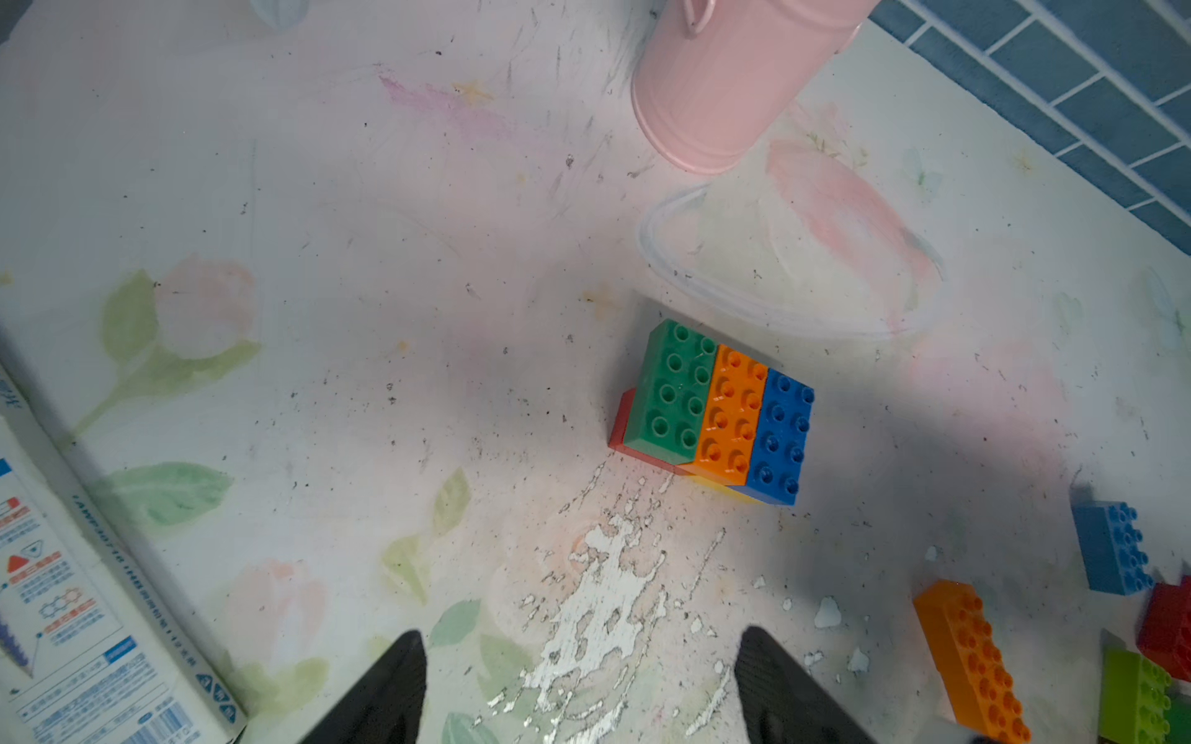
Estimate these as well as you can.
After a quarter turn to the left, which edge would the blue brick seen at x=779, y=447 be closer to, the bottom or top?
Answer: Top.
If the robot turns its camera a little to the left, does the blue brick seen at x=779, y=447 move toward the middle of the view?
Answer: No.
